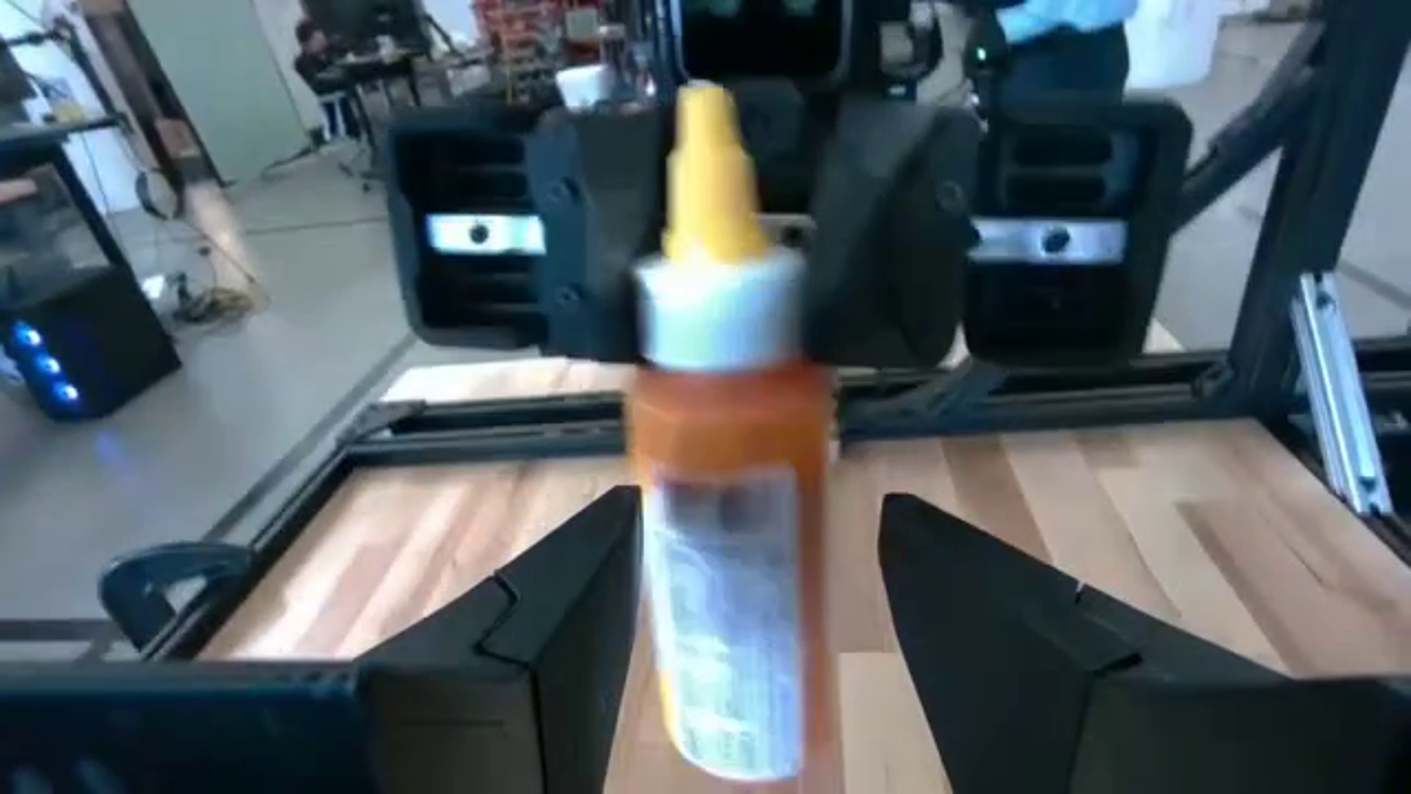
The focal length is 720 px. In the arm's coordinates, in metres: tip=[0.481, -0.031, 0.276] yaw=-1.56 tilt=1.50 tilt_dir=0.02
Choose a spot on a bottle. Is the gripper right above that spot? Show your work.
Bottle: at (728, 550)
Going straight down, the gripper lands at: (776, 527)
Gap right in the image: about -0.008 m
Gap up in the image: about 0.003 m
Image right, in the arm's axes = (cos(yaw), sin(yaw)) = (cos(-1.56), sin(-1.56)) = (0.011, -1.000)
Image up, in the arm's axes = (-sin(yaw), cos(yaw)) = (1.000, 0.011)
Move = gap right * image right + gap up * image up = -0.008 * (0.011, -1.000) + 0.003 * (1.000, 0.011) = (0.003, 0.008) m
New position = tip + move = (0.481, -0.031) + (0.003, 0.008) = (0.484, -0.023) m
Length of the move = sqrt(0.003^2 + 0.008^2) = 0.009 m
Lined up (within 0.02 m)? 0.009 < 0.02, so yes
